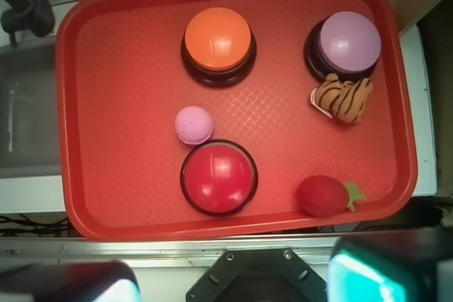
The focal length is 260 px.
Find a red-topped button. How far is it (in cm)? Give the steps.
Location: (219, 179)
Edges: (180, 178), (256, 178)
Size in pixels = 256 - 180 = 76 px
Actual size: about 8.5 cm
Distance from the camera = focal length * actual size / size in pixels = 260 * 8.5 / 76 = 29.1 cm
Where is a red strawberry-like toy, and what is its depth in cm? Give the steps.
Location: (324, 195)
Edges: (330, 177), (330, 216)
Size in pixels = 216 - 177 = 39 px
Actual size: about 4.3 cm
Distance from the camera = focal length * actual size / size in pixels = 260 * 4.3 / 39 = 28.7 cm
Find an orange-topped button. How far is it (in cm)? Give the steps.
Location: (219, 38)
Edges: (183, 40), (251, 40)
Size in pixels = 251 - 183 = 68 px
Actual size: about 7.4 cm
Distance from the camera = focal length * actual size / size in pixels = 260 * 7.4 / 68 = 28.3 cm
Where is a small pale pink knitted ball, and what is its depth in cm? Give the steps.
Location: (193, 123)
Edges: (193, 106), (193, 145)
Size in pixels = 145 - 106 = 39 px
Actual size: about 4.2 cm
Distance from the camera = focal length * actual size / size in pixels = 260 * 4.2 / 39 = 28.0 cm
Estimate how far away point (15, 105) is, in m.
0.31
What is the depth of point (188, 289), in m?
0.30
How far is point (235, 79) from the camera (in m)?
0.30
